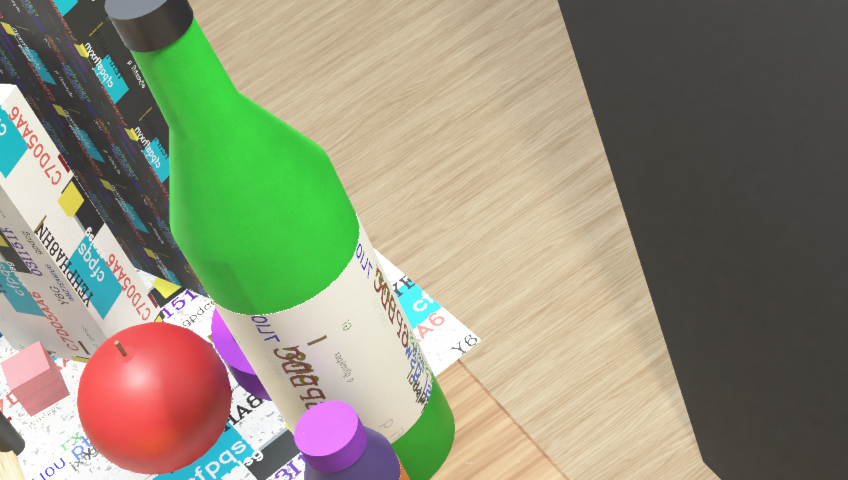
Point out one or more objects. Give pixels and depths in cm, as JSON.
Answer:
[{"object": "block", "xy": [34, 379], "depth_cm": 91.3}]

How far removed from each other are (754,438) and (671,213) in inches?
12.20

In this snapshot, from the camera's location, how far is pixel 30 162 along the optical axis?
83.7 centimetres

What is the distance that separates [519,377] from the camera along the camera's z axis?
203.2cm

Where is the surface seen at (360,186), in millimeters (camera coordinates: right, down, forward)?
(-92, -77, 2361)

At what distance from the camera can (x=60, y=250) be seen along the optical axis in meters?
0.86

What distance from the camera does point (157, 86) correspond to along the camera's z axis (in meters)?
0.65

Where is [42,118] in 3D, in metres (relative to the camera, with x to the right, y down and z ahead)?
(-0.209, -0.067, 0.895)

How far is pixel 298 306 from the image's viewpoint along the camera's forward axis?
0.71m

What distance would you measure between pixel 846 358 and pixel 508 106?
1142 millimetres

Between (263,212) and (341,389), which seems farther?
(341,389)

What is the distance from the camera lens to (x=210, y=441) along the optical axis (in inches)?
33.17

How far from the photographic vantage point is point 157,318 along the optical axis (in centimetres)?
94.3

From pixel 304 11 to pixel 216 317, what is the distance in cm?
184.1

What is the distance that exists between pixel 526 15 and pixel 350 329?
183.1cm

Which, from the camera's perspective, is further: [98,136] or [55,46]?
[98,136]

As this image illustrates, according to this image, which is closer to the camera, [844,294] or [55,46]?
[55,46]

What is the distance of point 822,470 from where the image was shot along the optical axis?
1.51 metres
